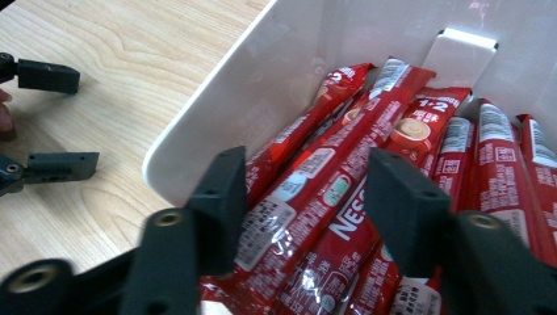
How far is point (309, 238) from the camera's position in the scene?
0.095m

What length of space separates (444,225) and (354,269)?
37 millimetres

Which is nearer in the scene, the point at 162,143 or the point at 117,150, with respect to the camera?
the point at 162,143

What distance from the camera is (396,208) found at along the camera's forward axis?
0.243 feet

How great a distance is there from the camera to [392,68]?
14.7 cm

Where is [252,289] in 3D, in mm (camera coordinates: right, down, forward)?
(-8, 41, 87)

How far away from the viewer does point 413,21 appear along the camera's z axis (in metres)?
0.137

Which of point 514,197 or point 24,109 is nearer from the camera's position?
point 514,197

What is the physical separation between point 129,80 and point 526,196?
0.285 metres

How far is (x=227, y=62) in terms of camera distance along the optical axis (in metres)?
0.094

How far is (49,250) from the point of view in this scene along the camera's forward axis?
7.65 inches

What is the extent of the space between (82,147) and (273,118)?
0.608 ft

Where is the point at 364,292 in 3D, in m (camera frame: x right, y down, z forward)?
(0.027, 0.043, 0.090)

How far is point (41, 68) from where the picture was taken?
9.08 inches

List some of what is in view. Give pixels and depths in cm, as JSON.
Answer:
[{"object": "box wall", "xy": [263, 84], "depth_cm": 11.7}]

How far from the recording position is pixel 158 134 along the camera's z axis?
0.228 meters

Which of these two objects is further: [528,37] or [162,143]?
[528,37]

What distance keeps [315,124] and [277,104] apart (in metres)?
0.021
